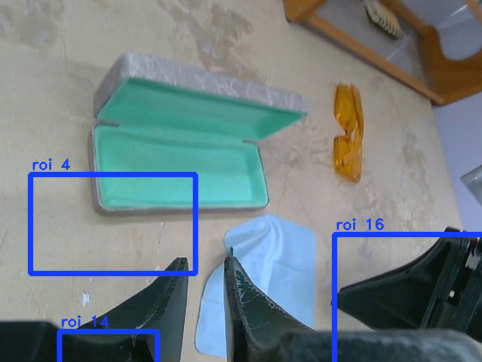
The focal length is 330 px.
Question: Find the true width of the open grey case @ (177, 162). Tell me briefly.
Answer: About 10.6 centimetres.

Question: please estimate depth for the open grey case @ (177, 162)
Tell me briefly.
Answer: Close to 28.5 centimetres.

